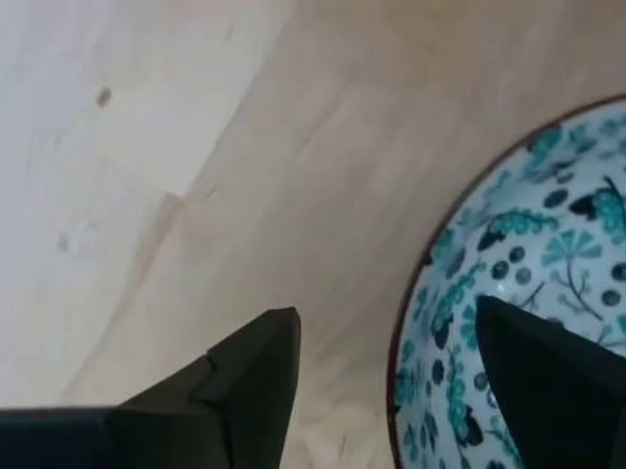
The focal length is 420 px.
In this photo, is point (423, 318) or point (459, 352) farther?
point (459, 352)

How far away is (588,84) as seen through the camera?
0.135m

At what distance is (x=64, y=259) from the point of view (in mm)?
138

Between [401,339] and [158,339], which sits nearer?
[401,339]

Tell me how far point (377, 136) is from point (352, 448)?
103 millimetres

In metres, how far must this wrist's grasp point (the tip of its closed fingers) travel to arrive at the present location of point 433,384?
0.025

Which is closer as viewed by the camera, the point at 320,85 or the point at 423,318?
the point at 423,318

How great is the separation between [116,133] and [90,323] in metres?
0.061

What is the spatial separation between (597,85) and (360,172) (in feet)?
0.283

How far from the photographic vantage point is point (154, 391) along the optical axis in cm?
6.5

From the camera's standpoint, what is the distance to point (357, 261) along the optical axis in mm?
137

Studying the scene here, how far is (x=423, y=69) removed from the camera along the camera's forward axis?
13.6 cm

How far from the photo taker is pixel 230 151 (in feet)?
0.450

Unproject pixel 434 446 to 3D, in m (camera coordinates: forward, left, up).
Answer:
(0.101, -0.030, -0.052)

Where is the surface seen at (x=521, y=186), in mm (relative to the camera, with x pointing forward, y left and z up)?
(98, -50, 12)

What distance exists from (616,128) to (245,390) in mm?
90

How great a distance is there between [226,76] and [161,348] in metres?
0.089

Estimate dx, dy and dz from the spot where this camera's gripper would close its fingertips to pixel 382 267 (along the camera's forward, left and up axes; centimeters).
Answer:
(2.8, -0.4, 0.9)

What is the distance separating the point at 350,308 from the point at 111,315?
0.076 m

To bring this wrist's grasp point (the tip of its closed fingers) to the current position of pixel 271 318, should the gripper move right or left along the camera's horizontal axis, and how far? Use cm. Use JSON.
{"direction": "left", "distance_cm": 2.8}

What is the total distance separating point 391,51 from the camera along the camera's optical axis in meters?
0.136

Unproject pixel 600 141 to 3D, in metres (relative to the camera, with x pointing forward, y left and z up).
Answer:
(0.088, -0.063, 0.021)

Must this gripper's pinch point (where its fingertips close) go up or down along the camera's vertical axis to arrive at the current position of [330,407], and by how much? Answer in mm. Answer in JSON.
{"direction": "down", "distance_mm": 37}

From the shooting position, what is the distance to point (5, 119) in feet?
0.453

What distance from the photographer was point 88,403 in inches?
5.46
